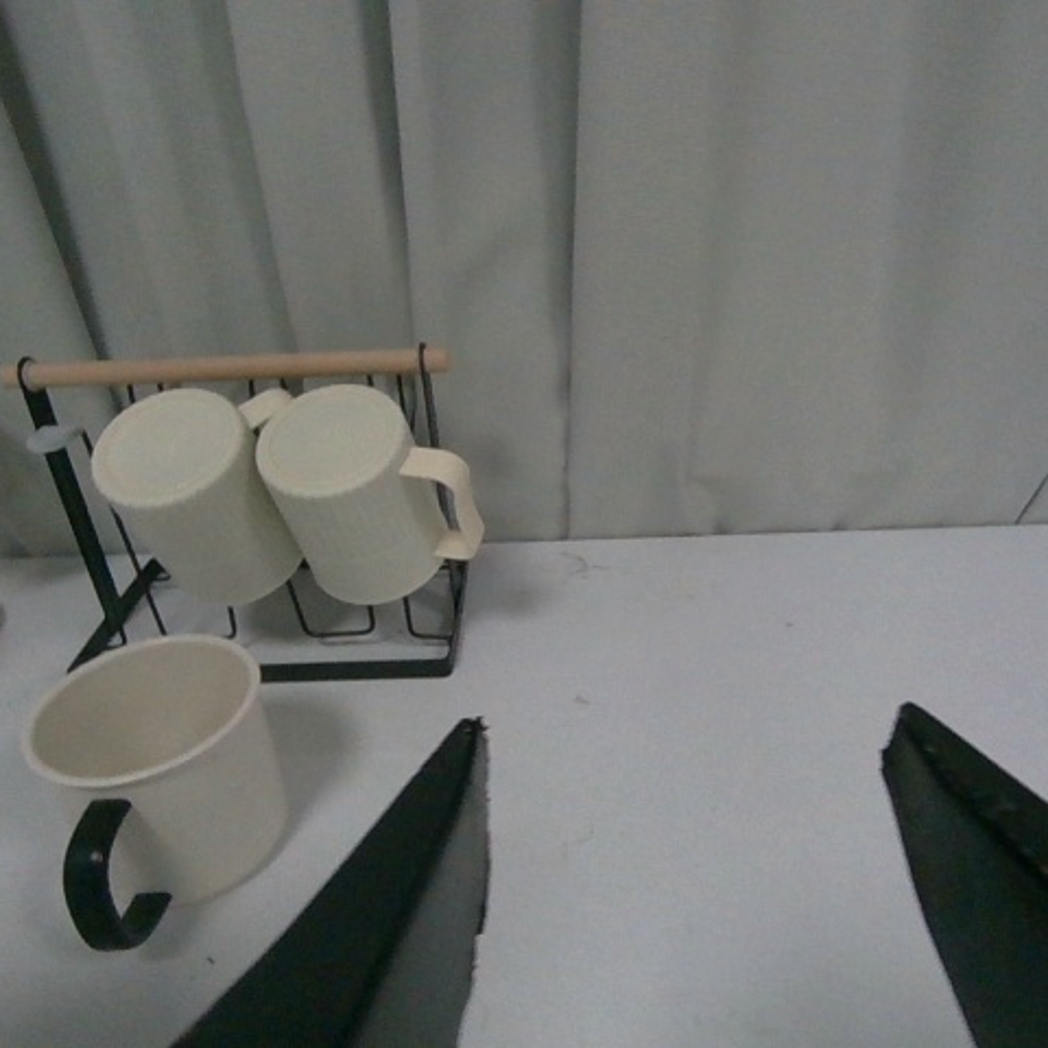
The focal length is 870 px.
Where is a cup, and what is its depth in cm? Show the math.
Location: (151, 741)
Endpoints: (124, 648), (195, 900)
Size in pixels = √((195 - 124)² + (900 - 648)²) = 262 px
Actual size ≈ 11.6 cm
Depth = focal length × actual size / size in pixels = 870 × 11.6 / 262 = 38.5 cm
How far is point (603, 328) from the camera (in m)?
0.517
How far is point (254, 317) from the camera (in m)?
0.523
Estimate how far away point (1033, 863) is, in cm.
7.2
